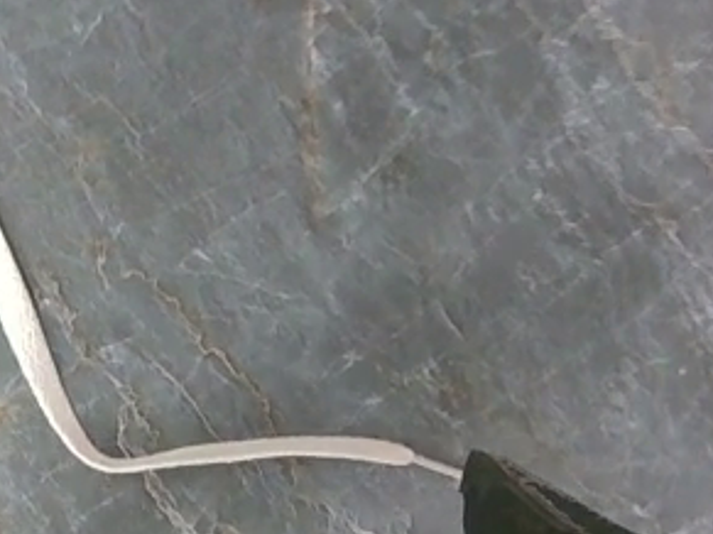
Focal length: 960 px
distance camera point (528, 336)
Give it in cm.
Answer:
Approximately 23.9 centimeters.
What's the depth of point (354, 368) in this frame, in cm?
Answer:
Estimated at 23.0 centimeters.
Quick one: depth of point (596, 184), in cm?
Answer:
Depth: 23.6 centimeters.
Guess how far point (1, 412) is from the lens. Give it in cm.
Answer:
I'd say 21.2 centimeters.
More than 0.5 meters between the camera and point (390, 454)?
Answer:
Nope
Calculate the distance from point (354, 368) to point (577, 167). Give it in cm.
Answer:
I get 7.0 centimeters.
